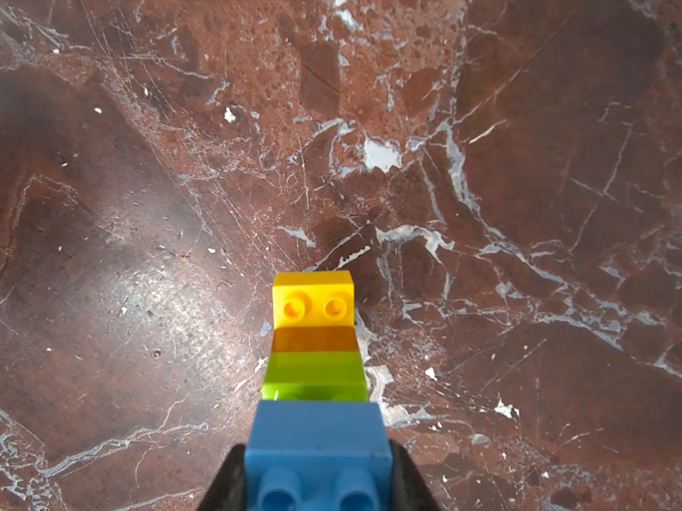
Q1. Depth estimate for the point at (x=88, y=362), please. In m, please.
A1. Around 0.207 metres.

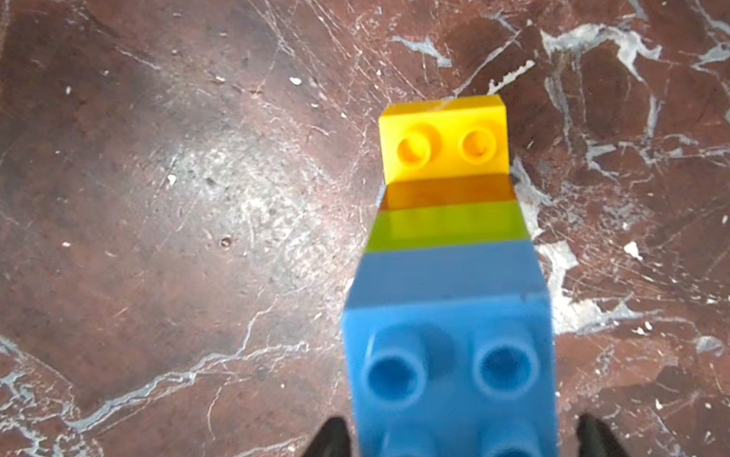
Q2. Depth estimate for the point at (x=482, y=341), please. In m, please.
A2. Around 0.076 metres.

